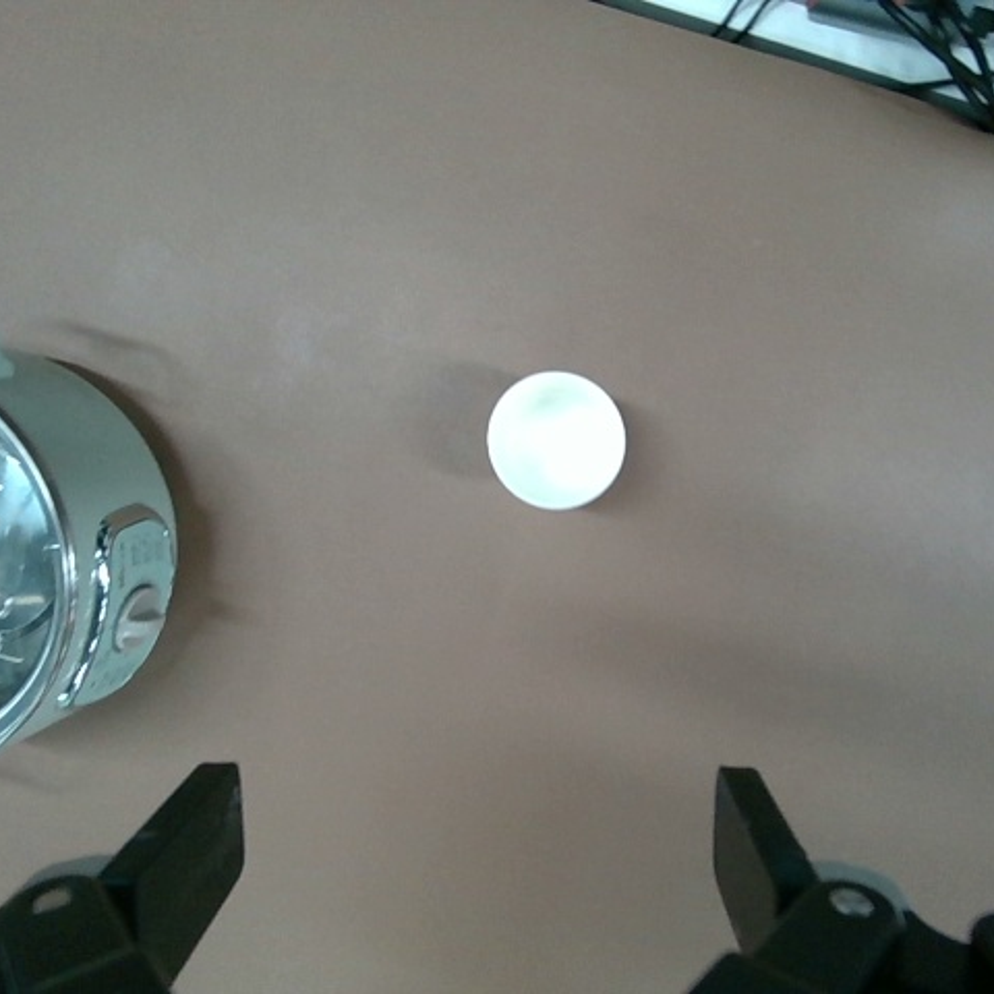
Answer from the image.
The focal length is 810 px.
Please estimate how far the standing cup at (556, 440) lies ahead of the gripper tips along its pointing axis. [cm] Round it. Around 31 cm forward.
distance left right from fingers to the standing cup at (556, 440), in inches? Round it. My estimate is 1 in to the right.
